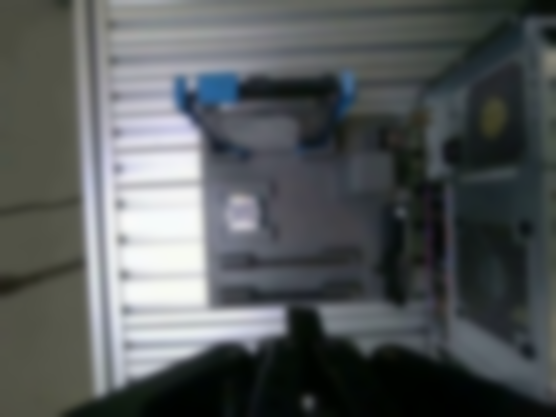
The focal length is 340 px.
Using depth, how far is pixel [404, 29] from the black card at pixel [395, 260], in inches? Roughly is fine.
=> 10 inches.
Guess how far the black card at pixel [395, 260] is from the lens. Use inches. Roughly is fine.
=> 12 inches.
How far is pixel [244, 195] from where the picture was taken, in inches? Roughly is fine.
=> 14 inches.
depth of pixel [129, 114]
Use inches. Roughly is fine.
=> 15 inches.
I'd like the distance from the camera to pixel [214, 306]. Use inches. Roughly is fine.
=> 15 inches.
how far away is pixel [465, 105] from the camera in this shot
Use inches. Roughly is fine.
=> 12 inches.
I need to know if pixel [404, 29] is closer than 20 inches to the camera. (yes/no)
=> Yes.
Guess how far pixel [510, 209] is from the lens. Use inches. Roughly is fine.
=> 9 inches.
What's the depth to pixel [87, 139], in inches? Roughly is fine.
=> 15 inches.
